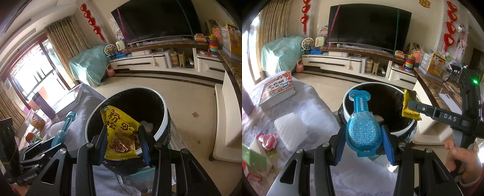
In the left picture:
What's the camera's distance to the yellow snack bag at pixel (x=121, y=131)? Roughly is fine. Tell me briefly.

The depth is 13 cm.

what's the real distance the yellow snack bag at pixel (x=121, y=131) to the point at (x=166, y=169)
Roughly is fine. Tell me briefly.

I get 8 cm.

I'm wondering how far the point at (x=147, y=27) is from the point at (x=109, y=99). Roughly is fine. Tell me briefly.

Just about 118 cm.

How far away from the viewer does the point at (x=109, y=99) sit? Roughly is fine. Tell me briefly.

I'd say 27 cm.

Distance from camera to the point at (x=141, y=53): does it exceed 200 cm? Answer yes or no.

no

Between the point at (x=192, y=59) and the point at (x=100, y=136), how far is it? Roughly is fine. Tell me briefly.

Approximately 126 cm.

Now find how far the point at (x=141, y=53) is from the point at (x=132, y=142). Roughly is fine. Tell me briefly.

It's about 124 cm.

